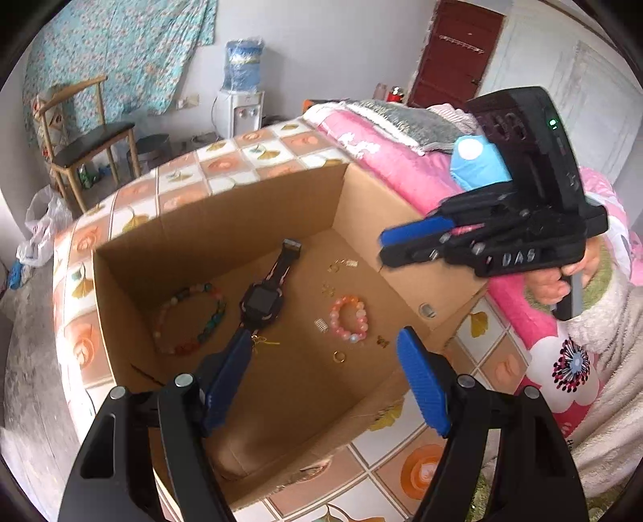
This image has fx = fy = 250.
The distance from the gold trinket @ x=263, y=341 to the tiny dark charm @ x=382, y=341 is 130 millimetres.
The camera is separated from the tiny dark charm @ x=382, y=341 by 264 millimetres.
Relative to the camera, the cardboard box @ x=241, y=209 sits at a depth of 236 millimetres.
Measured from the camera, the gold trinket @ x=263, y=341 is 241 millimetres away.
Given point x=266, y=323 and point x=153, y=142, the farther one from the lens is point x=153, y=142.
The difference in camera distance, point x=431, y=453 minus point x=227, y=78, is -971 millimetres.
